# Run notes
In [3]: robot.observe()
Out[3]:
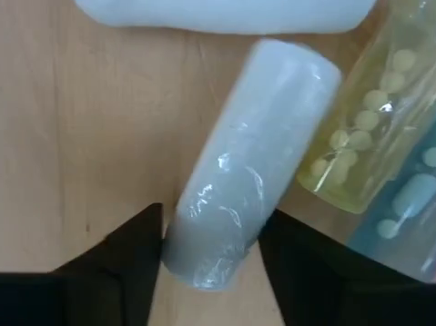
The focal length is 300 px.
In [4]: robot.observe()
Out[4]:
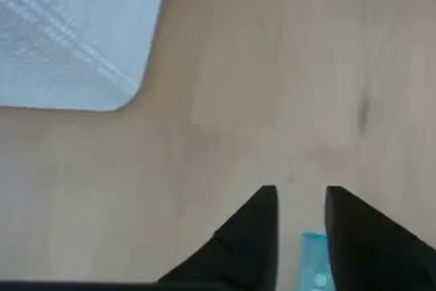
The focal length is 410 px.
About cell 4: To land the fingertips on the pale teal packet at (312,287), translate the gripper 0.015 m right, 0.083 m down and 0.064 m forward.
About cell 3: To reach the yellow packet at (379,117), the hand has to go right.
